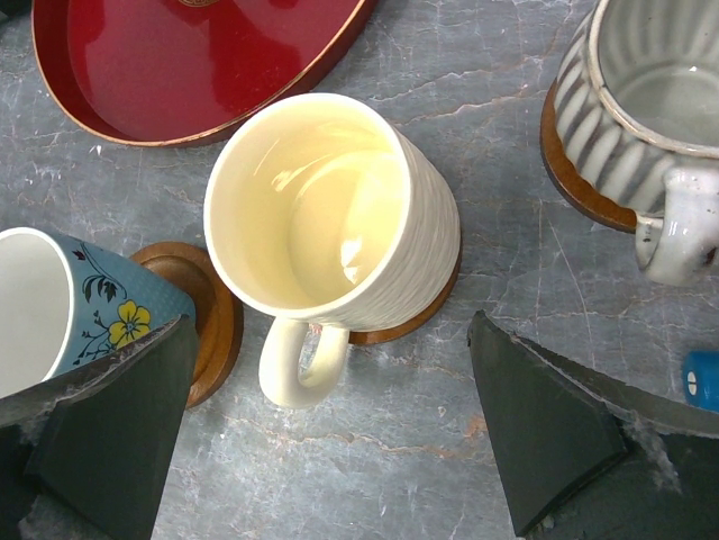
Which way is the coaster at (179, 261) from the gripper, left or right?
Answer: left
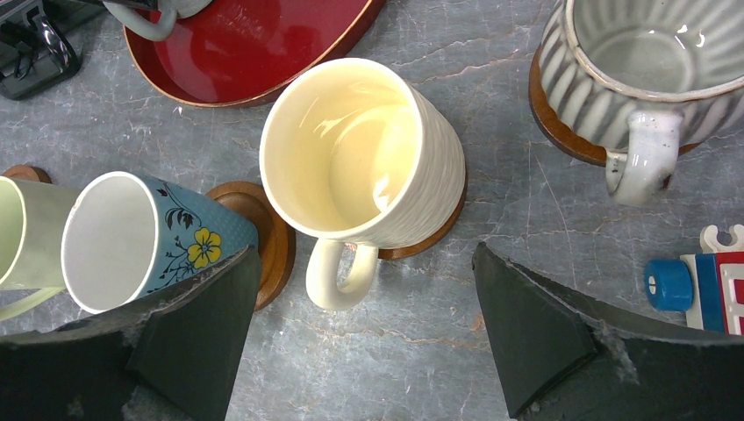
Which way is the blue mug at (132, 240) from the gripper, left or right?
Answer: left
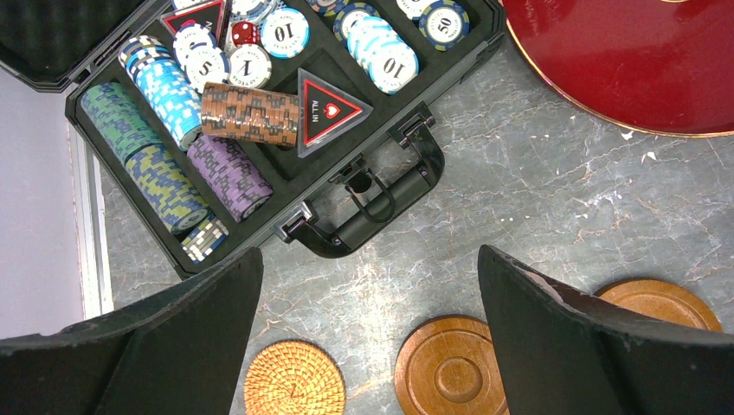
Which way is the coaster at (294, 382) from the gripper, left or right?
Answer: left
